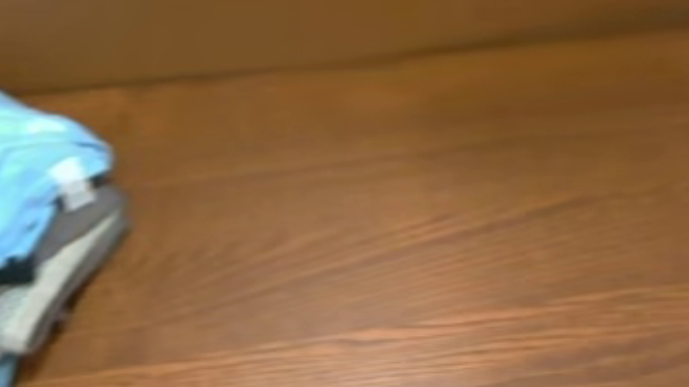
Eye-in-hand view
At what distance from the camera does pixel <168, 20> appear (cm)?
~71.7cm.

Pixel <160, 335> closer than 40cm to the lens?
No.

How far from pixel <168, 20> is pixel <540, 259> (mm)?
~489mm.

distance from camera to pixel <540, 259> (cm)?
~69.2cm.

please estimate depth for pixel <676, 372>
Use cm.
~63.0cm.

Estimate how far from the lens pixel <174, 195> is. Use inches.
~27.2in.

